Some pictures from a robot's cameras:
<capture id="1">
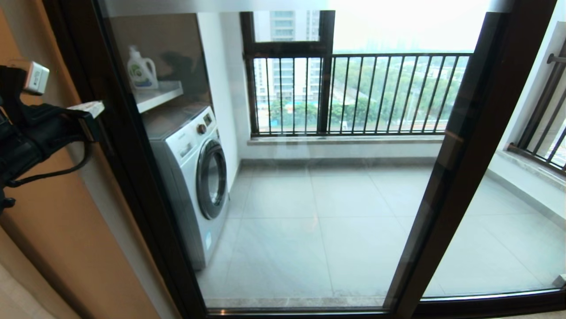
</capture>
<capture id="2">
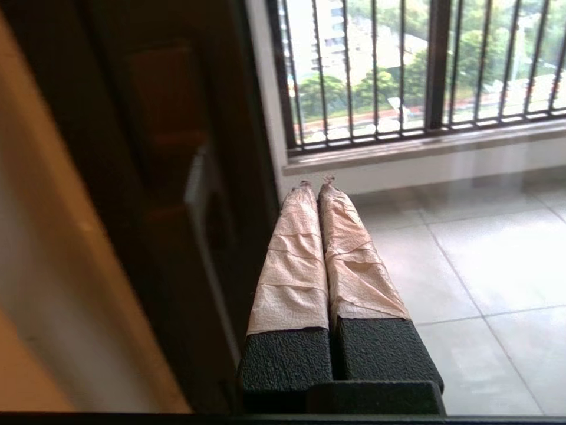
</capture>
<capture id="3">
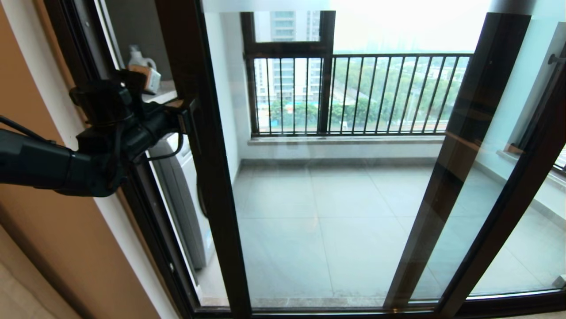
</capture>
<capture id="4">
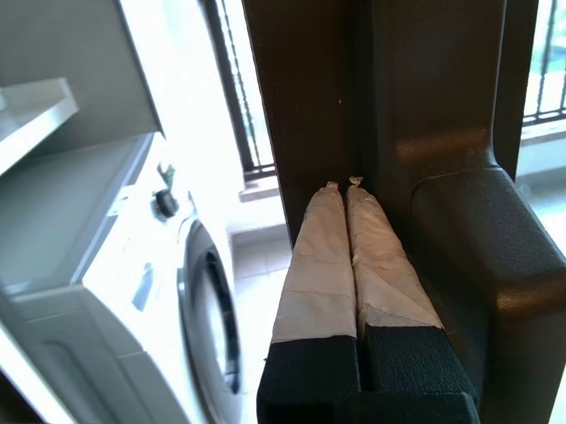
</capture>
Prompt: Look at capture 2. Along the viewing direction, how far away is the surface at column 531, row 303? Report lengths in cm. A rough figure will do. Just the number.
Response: 140

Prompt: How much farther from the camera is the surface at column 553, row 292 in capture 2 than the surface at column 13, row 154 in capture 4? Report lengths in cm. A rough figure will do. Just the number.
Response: 68

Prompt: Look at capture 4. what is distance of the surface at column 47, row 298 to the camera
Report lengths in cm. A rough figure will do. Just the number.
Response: 53

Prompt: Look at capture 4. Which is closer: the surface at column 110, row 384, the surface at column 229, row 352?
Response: surface at column 110, row 384

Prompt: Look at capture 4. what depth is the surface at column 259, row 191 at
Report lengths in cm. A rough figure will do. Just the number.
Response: 187

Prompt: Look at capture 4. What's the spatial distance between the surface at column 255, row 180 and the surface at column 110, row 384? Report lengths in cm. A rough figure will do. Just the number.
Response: 138

